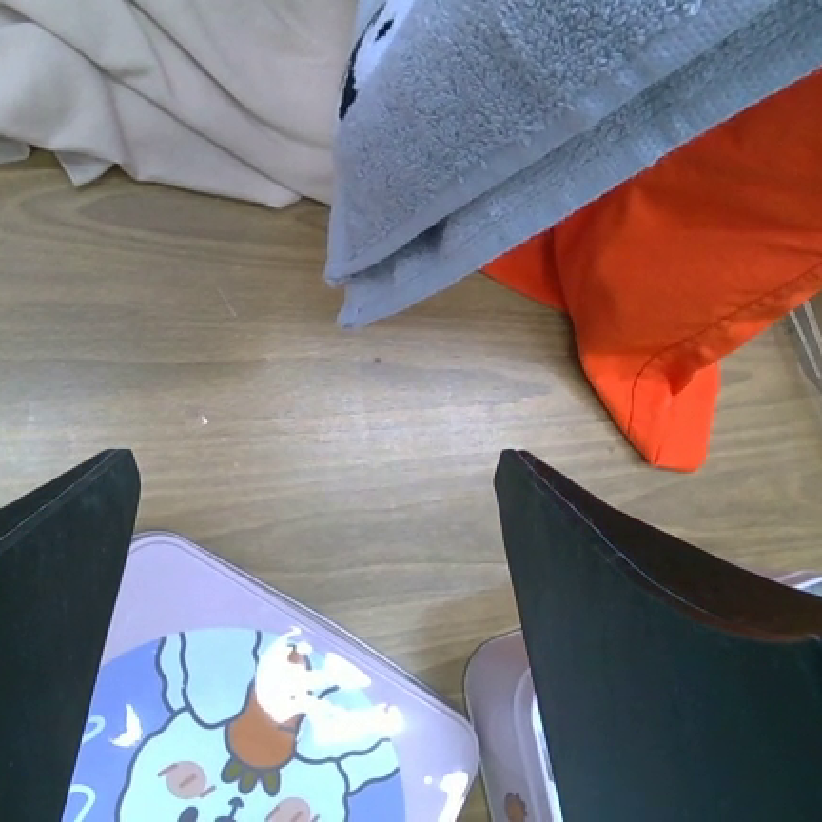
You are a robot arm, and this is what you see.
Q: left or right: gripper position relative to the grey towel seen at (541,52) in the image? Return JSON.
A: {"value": "left"}
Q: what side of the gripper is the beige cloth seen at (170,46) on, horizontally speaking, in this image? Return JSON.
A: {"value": "left"}
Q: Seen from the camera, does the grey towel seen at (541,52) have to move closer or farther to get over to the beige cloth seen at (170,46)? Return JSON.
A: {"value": "farther"}
